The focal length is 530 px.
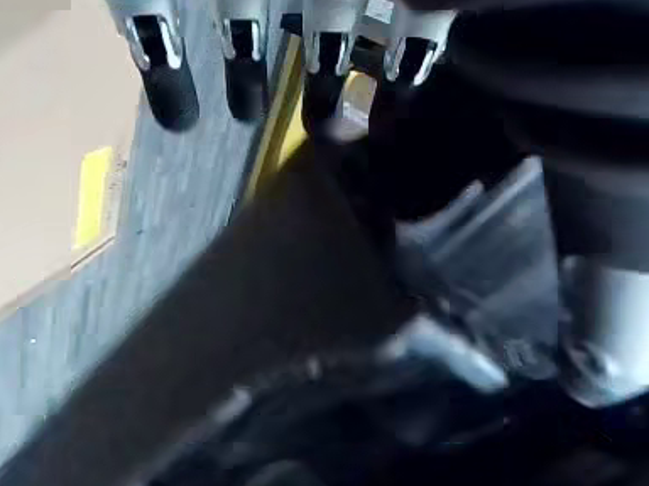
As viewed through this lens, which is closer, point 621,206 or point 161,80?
point 621,206

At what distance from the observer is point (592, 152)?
80 mm

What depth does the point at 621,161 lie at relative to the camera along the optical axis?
0.257ft

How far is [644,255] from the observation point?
0.089 meters

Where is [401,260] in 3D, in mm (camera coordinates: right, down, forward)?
(18, 4, 124)

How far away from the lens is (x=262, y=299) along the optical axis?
0.131 metres

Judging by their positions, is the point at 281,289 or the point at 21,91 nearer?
the point at 281,289

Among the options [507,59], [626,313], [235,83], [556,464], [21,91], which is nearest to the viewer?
[507,59]

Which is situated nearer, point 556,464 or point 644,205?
point 644,205

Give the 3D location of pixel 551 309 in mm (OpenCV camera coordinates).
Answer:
(49, 14, 118)

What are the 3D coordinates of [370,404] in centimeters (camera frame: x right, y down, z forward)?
(1.1, 3.8, 12.4)

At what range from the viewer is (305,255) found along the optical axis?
0.131 meters

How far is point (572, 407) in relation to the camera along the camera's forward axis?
130mm

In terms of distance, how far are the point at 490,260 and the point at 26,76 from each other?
0.355m

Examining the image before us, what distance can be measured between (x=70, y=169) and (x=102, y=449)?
1.203ft

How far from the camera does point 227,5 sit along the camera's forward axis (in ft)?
0.474

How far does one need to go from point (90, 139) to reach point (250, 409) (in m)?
0.399

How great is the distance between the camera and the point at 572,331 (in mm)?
109

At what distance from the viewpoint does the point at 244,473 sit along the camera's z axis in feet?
0.432

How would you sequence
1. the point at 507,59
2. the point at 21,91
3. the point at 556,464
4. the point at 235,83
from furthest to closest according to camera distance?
the point at 21,91 > the point at 235,83 > the point at 556,464 > the point at 507,59

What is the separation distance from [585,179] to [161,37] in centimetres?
10.6

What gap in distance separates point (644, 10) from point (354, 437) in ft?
0.338
